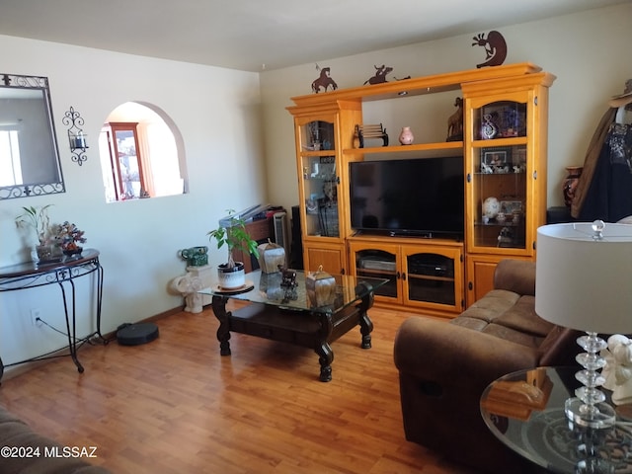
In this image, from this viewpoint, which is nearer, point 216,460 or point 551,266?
point 551,266

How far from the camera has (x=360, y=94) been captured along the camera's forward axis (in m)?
4.21

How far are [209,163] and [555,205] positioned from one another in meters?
3.32

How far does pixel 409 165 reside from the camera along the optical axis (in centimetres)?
418

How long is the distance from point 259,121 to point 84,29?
2.44 m

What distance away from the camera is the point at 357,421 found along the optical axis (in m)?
2.56

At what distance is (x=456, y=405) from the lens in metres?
2.04

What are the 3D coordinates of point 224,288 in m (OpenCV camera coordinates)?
(-0.67, 0.38, 3.47)

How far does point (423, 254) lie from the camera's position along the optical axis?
13.6ft

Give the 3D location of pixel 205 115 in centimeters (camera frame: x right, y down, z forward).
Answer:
(-114, -126, 488)

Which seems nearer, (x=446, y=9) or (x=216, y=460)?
(x=216, y=460)

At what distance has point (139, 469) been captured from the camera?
2.26m

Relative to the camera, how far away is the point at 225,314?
11.4 feet

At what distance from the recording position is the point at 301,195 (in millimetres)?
4715

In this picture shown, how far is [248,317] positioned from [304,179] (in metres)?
1.76

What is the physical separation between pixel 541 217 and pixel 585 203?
1.06 ft

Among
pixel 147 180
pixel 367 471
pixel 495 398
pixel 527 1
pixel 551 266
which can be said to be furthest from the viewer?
pixel 147 180

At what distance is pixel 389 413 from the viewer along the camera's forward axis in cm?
261

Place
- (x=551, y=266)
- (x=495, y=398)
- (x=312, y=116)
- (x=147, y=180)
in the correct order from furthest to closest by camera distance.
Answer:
(x=147, y=180)
(x=312, y=116)
(x=495, y=398)
(x=551, y=266)

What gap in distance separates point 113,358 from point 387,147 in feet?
9.35

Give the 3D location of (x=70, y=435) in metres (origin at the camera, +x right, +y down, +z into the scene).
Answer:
(-1.35, 1.09, 2.59)

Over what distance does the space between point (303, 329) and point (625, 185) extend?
8.41ft

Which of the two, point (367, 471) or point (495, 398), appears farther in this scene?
point (367, 471)
